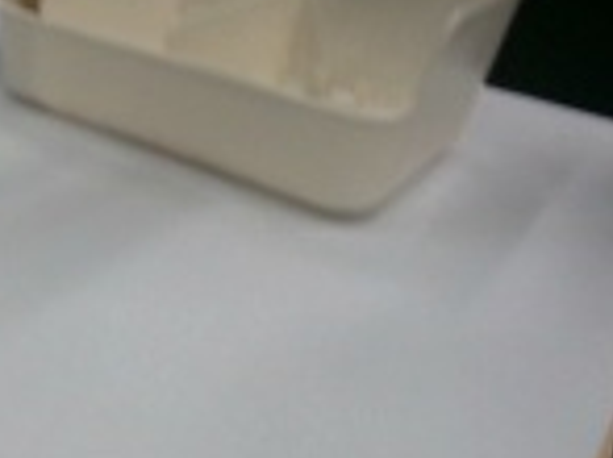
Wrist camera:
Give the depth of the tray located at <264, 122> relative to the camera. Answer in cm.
39.9
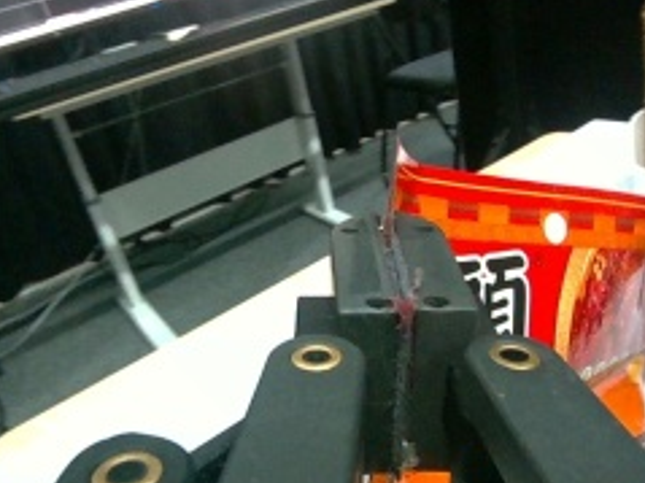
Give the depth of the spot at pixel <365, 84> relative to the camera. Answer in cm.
260.9
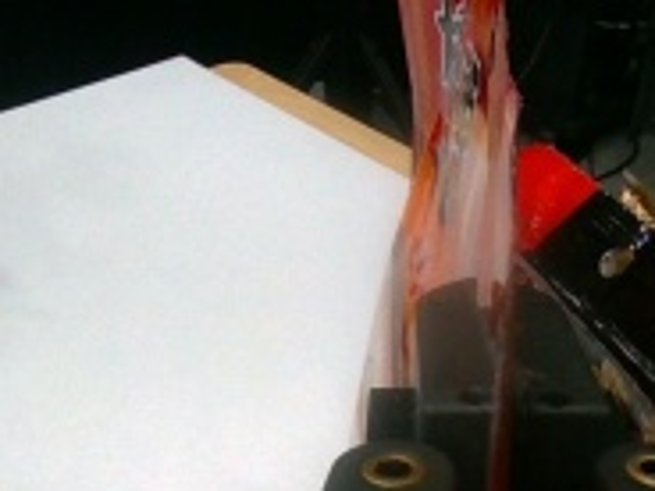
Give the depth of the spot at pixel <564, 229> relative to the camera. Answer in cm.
22.7
